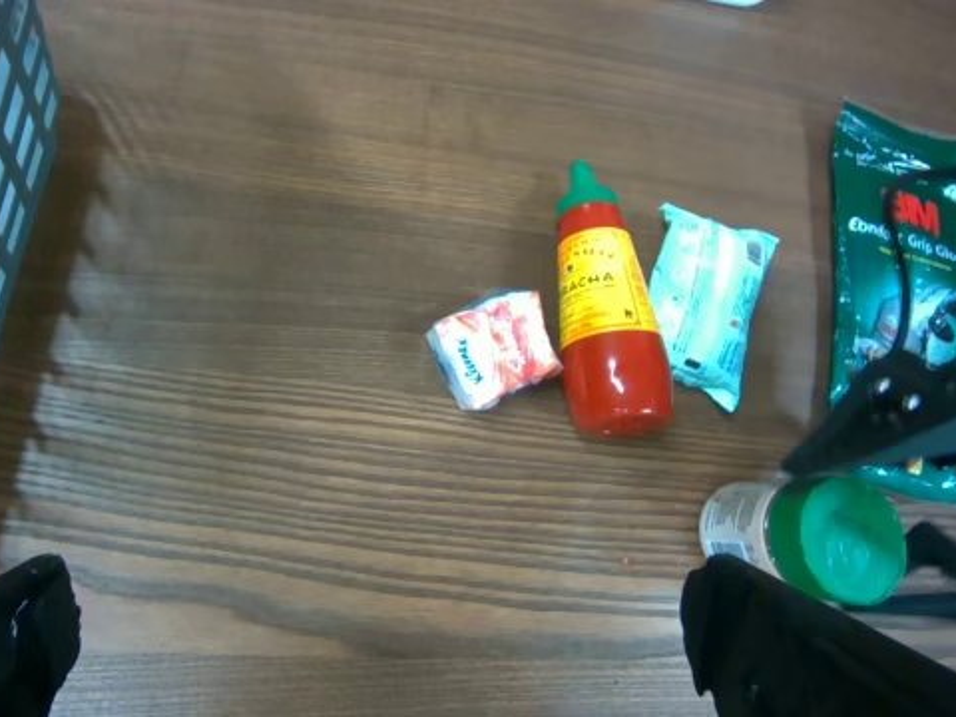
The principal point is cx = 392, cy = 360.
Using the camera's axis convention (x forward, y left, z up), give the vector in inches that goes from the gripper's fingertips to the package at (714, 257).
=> (12.6, -8.3, 3.9)
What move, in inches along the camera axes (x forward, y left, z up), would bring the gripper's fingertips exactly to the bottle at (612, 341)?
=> (10.6, -5.0, 1.7)
